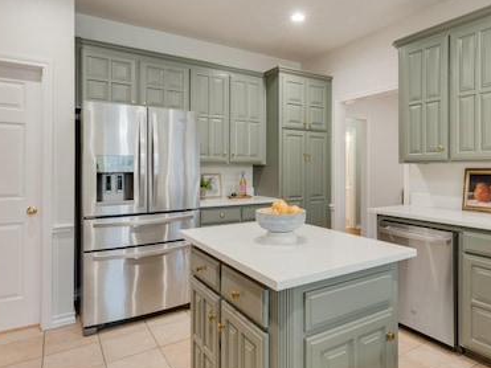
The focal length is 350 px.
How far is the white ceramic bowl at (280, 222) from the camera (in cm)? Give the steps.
Opposite edges: (255, 220), (305, 221)
True span ≈ 23.8 cm
Apparent span = √((305 - 255)² + (221 - 220)²) = 50 px
Depth = focal length · true span / apparent span = 350 · 23.8 / 50 = 166.6 cm
